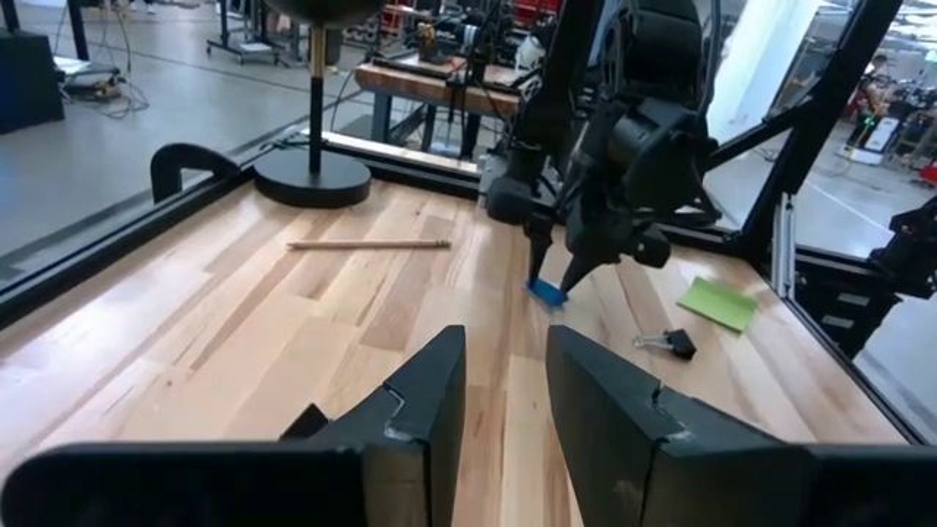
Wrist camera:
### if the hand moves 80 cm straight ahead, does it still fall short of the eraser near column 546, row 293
No

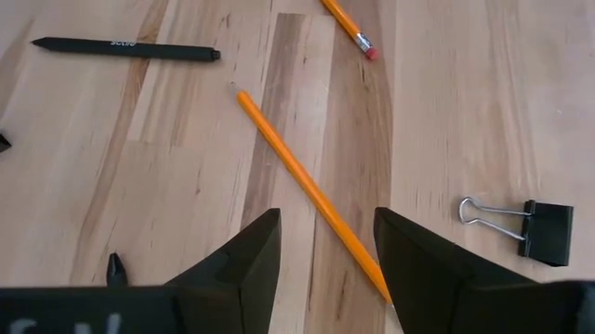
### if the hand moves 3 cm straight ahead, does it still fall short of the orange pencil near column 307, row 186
Yes

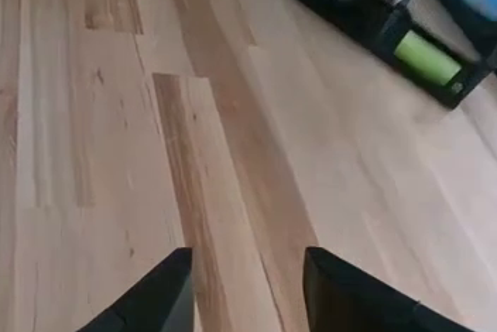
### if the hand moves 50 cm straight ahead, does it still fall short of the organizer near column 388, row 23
No

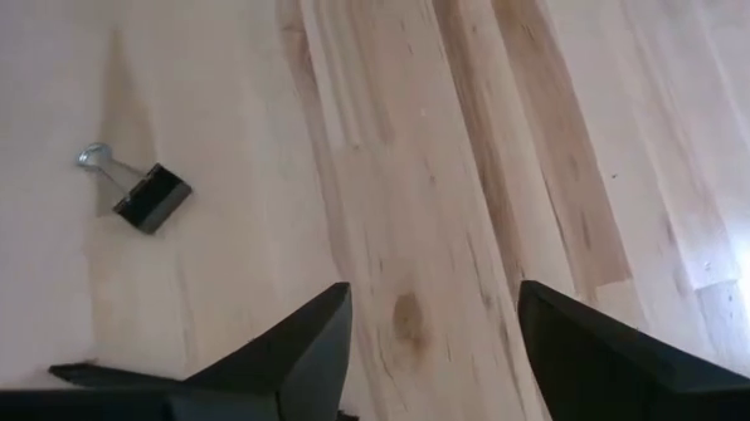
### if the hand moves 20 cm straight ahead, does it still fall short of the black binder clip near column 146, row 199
No

